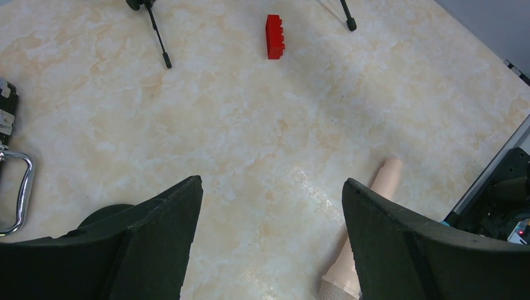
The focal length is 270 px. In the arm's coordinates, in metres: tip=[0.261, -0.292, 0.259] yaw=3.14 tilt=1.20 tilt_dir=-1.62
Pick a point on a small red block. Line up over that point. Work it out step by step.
Small red block: pixel (273, 26)
Where the gripper would land: (248, 219)
Error right in the image ≈ 0.031 m
Error up in the image ≈ 0.299 m
Image right, in the arm's axes = (cos(yaw), sin(yaw)) = (cos(3.14), sin(3.14)) = (-1.000, 0.002)
Image up, in the arm's axes = (-sin(yaw), cos(yaw)) = (-0.002, -1.000)
Move = error right × image right + error up × image up = 0.031 × (-1.000, 0.002) + 0.299 × (-0.002, -1.000) = (-0.032, -0.299) m
Target = tip + move = (0.261, -0.292) + (-0.032, -0.299) = (0.229, -0.591) m
Distance to move = √((-0.032)² + (-0.299)²) = 0.301 m
Lined up before moving (within 0.02 m)? 0.301 ≥ 0.02, so no
